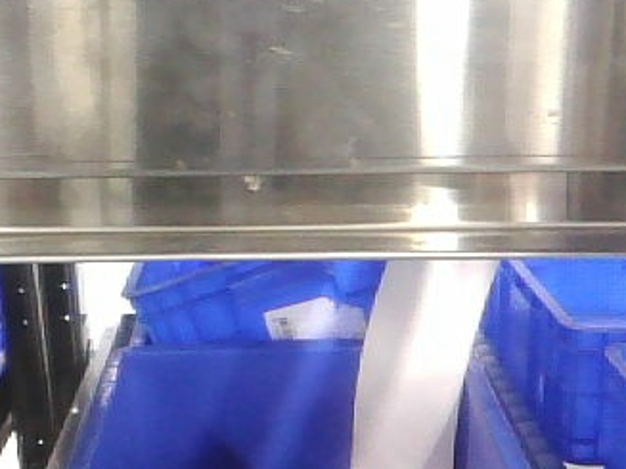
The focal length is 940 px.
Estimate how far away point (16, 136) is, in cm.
31.3
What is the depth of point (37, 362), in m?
1.288
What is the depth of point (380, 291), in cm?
93.5
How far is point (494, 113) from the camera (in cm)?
30.9
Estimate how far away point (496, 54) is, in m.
0.305
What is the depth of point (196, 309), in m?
0.966
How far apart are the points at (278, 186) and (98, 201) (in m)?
0.067
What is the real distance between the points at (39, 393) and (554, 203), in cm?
107.3
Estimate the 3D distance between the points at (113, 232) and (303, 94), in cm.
9.4
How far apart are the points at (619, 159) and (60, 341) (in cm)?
107.0
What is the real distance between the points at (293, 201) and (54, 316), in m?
0.979
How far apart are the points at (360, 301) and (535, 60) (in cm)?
66.7
